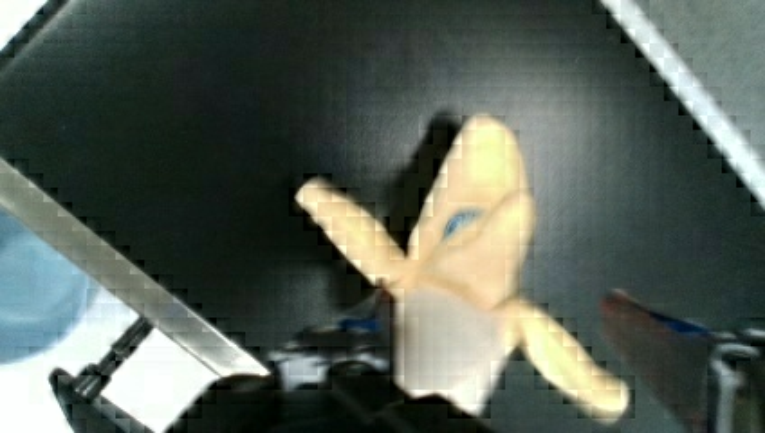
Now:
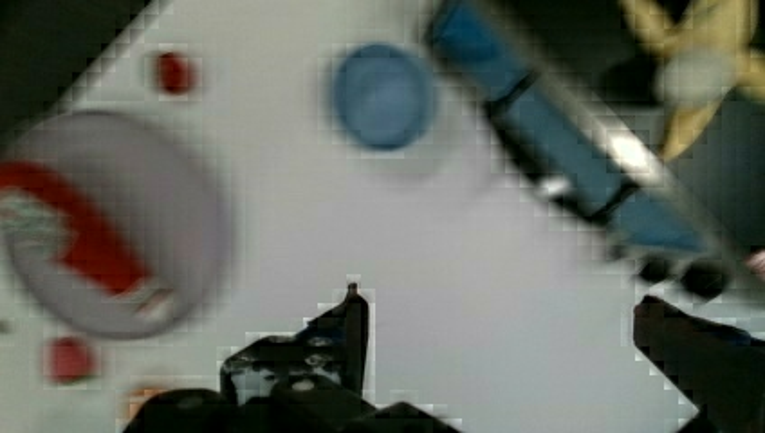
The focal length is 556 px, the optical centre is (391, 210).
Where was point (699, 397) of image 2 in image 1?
on the gripper
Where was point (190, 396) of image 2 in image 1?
on the gripper
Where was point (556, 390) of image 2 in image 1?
out of view
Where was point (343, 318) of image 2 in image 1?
on the gripper
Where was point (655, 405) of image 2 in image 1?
out of view
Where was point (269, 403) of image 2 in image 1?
on the gripper
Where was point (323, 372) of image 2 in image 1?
on the gripper
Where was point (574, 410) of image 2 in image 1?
out of view
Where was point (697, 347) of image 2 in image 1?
on the gripper
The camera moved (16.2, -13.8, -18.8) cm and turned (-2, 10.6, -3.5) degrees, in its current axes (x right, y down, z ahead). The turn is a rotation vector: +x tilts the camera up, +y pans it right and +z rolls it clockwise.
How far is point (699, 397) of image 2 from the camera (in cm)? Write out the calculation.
Same point in image 1: it moves with the camera, so can't triangulate
Depth ≈ 13.7 cm
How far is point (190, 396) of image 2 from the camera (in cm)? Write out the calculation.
Same point in image 1: it moves with the camera, so can't triangulate
Depth ≈ 9.7 cm
